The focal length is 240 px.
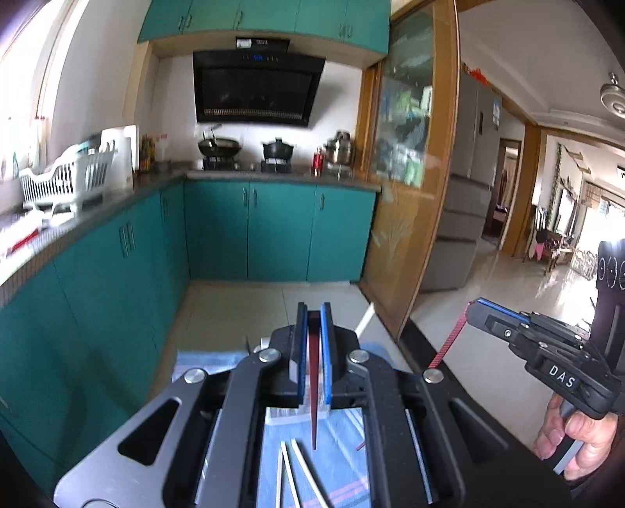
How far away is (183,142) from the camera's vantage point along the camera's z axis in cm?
156.4

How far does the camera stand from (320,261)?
1692 millimetres

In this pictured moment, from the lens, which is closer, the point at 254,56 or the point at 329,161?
the point at 254,56

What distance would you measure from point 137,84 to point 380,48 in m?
1.683

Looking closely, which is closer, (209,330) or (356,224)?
(209,330)

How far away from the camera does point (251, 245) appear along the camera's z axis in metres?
1.535

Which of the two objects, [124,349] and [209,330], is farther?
[209,330]

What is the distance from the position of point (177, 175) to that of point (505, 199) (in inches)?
232.30

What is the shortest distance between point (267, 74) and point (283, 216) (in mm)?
1008

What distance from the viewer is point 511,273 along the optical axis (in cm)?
244.4

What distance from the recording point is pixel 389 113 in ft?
4.707

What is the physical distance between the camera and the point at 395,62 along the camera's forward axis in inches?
49.31

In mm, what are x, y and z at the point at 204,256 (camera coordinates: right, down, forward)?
(-722, 53, 1486)

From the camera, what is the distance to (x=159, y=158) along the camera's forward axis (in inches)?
50.28

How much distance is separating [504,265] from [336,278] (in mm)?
2757

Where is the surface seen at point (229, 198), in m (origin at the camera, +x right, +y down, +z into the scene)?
(-0.506, -0.301, 1.382)

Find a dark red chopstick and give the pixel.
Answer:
(313,390)

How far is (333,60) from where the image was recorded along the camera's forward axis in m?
1.534
